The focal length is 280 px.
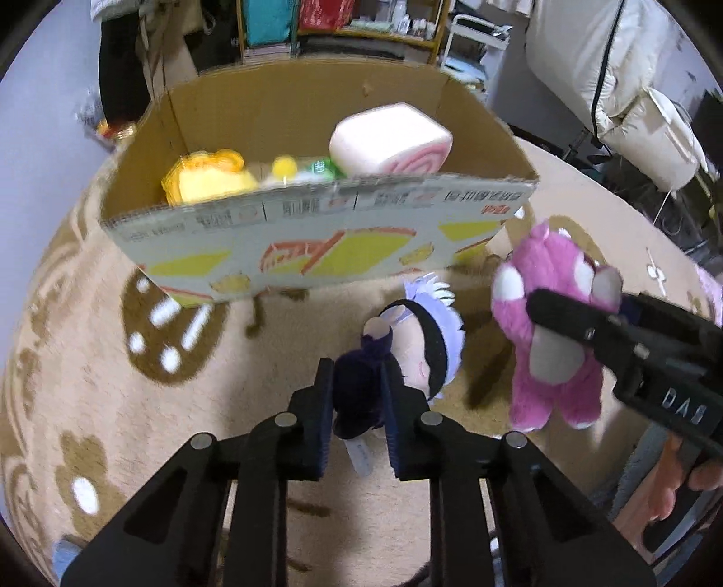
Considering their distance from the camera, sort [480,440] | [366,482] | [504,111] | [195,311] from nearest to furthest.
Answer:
[480,440], [366,482], [195,311], [504,111]

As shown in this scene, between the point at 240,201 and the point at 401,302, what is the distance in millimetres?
100

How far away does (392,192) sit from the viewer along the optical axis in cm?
12.0

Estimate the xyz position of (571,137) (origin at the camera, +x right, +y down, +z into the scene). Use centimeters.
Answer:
(115.3, -84.6, 98.3)

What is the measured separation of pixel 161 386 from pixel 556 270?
0.26 metres

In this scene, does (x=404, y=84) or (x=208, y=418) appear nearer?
(x=208, y=418)

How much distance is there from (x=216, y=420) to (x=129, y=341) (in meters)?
0.10

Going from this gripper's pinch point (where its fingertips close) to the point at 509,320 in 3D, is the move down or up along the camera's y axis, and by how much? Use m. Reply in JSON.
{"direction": "up", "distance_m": 0.021}

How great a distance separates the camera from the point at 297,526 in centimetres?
13.6

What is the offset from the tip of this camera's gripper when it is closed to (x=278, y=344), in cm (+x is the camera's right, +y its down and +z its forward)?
(-5.5, 0.0, 5.7)

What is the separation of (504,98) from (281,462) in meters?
1.50

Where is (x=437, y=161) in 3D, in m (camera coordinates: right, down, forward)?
(0.060, -0.100, 0.187)

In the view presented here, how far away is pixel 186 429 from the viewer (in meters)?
0.15

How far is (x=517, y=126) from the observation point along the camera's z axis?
105.5 cm

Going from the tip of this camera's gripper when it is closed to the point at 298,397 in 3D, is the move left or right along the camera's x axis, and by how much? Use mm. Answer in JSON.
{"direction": "left", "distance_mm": 20}

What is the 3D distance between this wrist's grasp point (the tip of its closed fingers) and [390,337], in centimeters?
2.2

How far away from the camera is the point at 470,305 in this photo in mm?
217

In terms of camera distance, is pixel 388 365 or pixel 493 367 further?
pixel 493 367

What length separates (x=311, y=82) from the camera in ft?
0.57

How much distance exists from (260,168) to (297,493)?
0.28 meters

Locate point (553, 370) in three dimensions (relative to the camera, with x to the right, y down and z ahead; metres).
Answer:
(0.102, 0.040, 0.115)

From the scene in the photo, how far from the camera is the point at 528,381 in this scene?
0.13m

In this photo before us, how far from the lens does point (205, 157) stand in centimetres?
16.8

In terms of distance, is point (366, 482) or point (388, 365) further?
point (366, 482)

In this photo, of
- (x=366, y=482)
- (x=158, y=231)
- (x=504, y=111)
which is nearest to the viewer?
(x=158, y=231)

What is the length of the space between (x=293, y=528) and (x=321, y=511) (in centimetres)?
2.5

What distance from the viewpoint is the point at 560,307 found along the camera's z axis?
106 millimetres
